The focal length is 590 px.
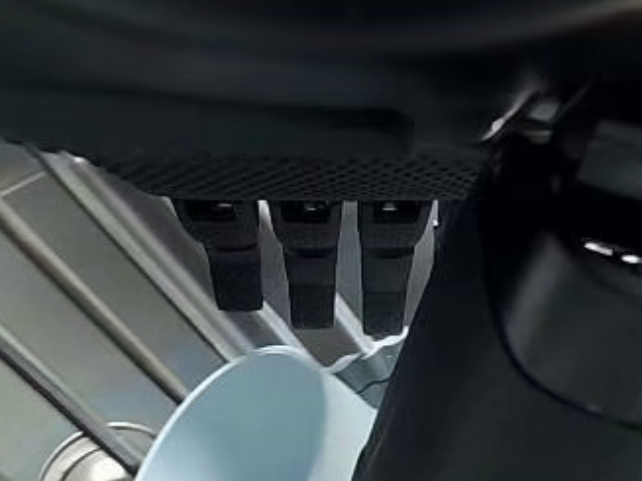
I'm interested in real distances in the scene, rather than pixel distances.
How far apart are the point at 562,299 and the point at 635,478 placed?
2.1cm

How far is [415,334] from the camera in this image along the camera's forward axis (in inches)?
2.71

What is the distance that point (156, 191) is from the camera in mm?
92

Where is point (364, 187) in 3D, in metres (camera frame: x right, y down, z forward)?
(0.006, -0.007, 0.081)

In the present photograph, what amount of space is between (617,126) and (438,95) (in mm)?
16

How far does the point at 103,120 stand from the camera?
2.27 inches

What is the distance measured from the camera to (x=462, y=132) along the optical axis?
0.057 meters

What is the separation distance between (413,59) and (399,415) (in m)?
0.040

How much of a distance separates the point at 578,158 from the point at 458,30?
17mm

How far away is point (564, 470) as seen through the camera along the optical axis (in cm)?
5.7

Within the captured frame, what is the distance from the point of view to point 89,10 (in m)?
0.048

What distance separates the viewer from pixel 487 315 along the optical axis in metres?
0.058

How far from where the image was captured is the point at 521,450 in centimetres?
5.8

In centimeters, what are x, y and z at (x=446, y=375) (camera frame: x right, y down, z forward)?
(1.3, 1.5, 6.2)

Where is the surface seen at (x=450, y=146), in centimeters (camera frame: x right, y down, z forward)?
(1.4, -1.0, 6.4)

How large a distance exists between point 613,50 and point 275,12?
0.090 ft

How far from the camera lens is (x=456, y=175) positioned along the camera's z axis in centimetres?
7.4
